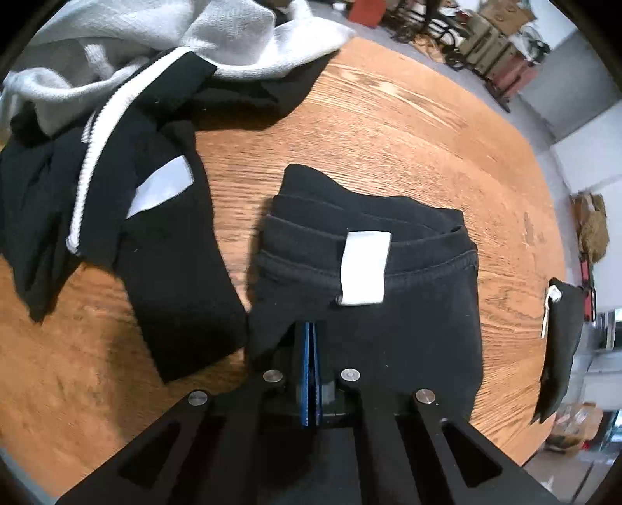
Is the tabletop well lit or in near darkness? Well lit
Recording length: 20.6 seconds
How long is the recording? 20.6 seconds
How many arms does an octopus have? An octopus has eight arms.
What's the z-distance of the spot at pixel (122, 138) from the camera? Maybe 10.6 cm.
camera to the round wooden table near (388, 135) distance pls That's 20.8 cm.
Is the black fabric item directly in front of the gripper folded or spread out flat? Folded
camera to the spot at pixel (476, 231) distance pls I'd estimate 20.8 cm.
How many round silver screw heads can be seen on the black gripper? There are four round silver screw heads.
